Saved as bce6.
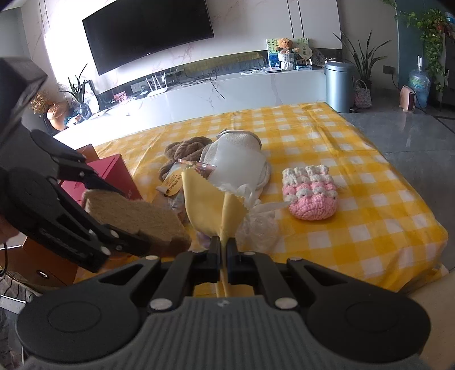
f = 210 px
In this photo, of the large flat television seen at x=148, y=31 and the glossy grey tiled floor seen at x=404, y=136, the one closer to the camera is the glossy grey tiled floor.
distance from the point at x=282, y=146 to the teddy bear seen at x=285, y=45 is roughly 150.0 cm
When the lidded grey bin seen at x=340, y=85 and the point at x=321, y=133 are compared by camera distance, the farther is the lidded grey bin seen at x=340, y=85.
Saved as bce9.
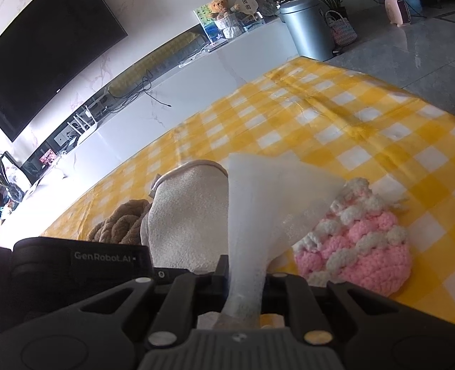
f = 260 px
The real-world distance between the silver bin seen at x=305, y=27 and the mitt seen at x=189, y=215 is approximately 145.1 cm.
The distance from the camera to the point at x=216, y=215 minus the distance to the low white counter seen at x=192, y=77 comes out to -127.6 cm.
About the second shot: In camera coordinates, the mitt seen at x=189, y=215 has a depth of 23.4 cm.
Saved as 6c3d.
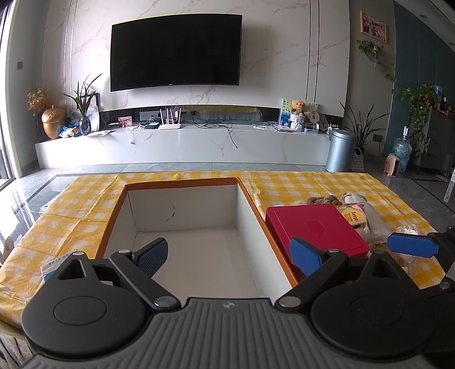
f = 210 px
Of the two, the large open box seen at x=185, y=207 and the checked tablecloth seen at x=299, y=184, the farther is the checked tablecloth.
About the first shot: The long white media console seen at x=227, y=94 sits 162.6 cm from the camera.
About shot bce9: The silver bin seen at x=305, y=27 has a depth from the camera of 126.0 cm.
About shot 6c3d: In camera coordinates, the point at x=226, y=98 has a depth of 181.3 cm.
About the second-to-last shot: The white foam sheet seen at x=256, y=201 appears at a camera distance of 12.8 cm.
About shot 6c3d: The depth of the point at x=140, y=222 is 39.3 cm.
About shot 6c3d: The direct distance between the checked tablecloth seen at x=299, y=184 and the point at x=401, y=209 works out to 35.8 cm.
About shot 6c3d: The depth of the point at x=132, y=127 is 172.7 cm.
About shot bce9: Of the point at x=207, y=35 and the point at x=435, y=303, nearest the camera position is the point at x=435, y=303.
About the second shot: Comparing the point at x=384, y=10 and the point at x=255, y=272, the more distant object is the point at x=384, y=10.
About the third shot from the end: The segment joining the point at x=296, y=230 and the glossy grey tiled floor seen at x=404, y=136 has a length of 146.8 cm.
